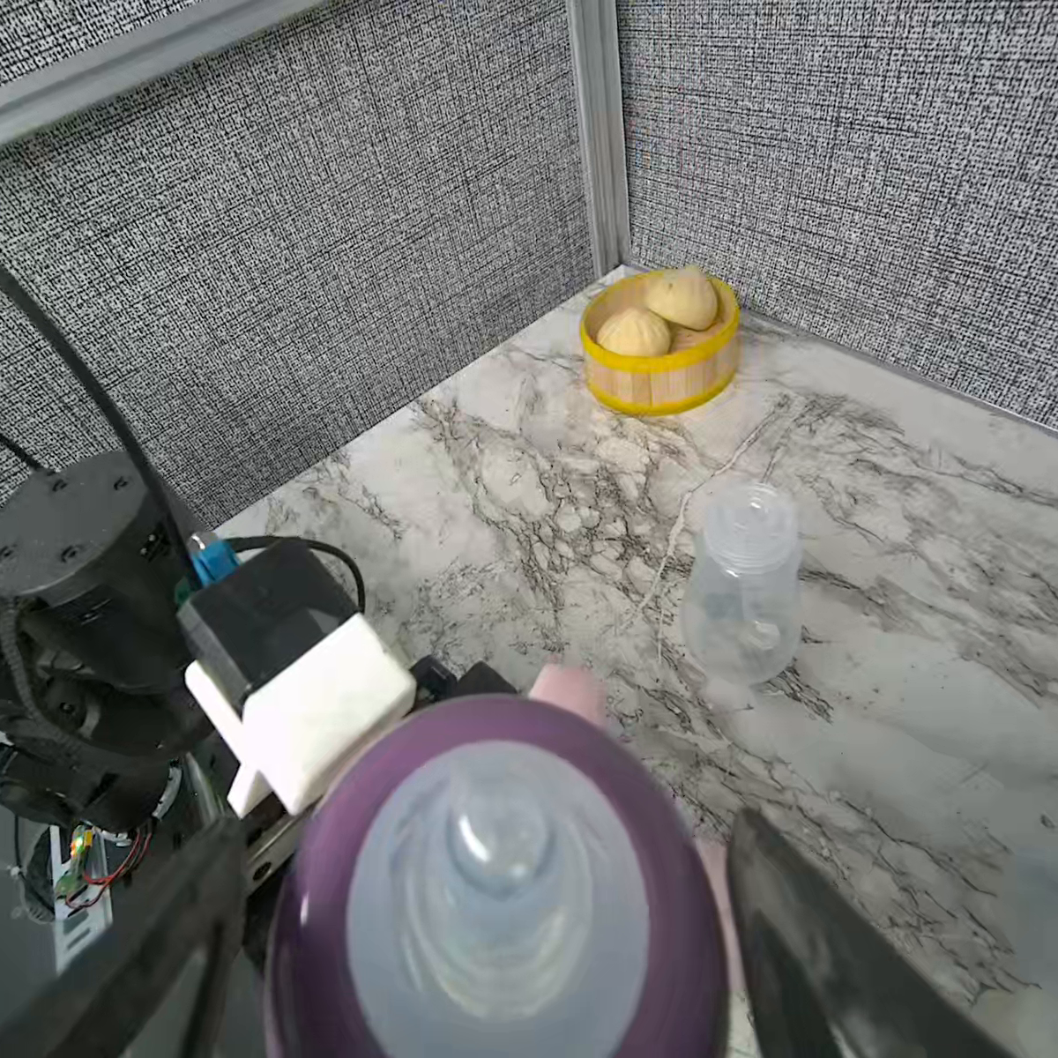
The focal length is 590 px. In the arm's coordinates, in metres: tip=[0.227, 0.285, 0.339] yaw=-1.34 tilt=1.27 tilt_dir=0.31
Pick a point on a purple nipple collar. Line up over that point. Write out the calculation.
Purple nipple collar: at (331, 826)
Going straight down, the gripper lands: below the image
Error right in the image ≈ -0.022 m
Error up in the image ≈ 0.001 m
Image right, in the arm's axes = (cos(yaw), sin(yaw)) = (cos(-1.34), sin(-1.34)) = (0.229, -0.973)
Image up, in the arm's axes = (-sin(yaw), cos(yaw)) = (0.973, 0.229)
Move = error right · image right + error up · image up = -0.022 · (0.229, -0.973) + 0.001 · (0.973, 0.229) = (-0.004, 0.022) m
New position = tip + move = (0.227, 0.285) + (-0.004, 0.022) = (0.223, 0.307) m
Distance to move = √((-0.004)² + 0.022²) = 0.022 m
Lined up before the move (within 0.02 m)? 0.022 ≥ 0.02, so no
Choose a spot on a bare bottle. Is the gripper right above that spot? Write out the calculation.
Bare bottle: at (745, 586)
Going straight down, the gripper lands: below the image
Error right in the image ≈ 0.107 m
Error up in the image ≈ 0.192 m
Image right, in the arm's axes = (cos(yaw), sin(yaw)) = (cos(-1.34), sin(-1.34)) = (0.229, -0.973)
Image up, in the arm's axes = (-sin(yaw), cos(yaw)) = (0.973, 0.229)
Move = error right · image right + error up · image up = 0.107 · (0.229, -0.973) + 0.192 · (0.973, 0.229) = (0.211, -0.060) m
New position = tip + move = (0.227, 0.285) + (0.211, -0.060) = (0.438, 0.225) m
Distance to move = √(0.211² + (-0.060)²) = 0.219 m
Lined up (within 0.02 m)? 0.219 ≥ 0.02, so no
